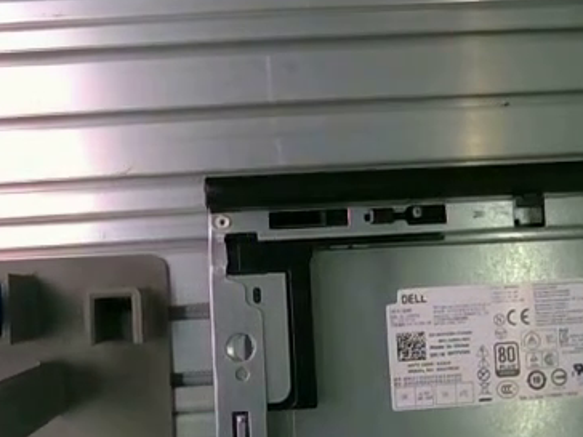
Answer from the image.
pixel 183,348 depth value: 36.9 cm
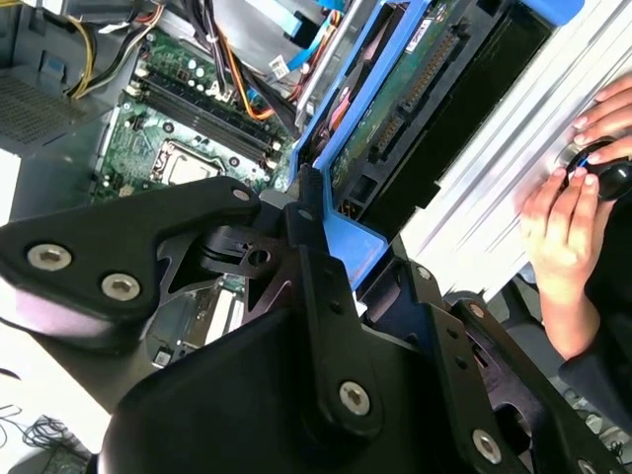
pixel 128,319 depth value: 6.3 cm
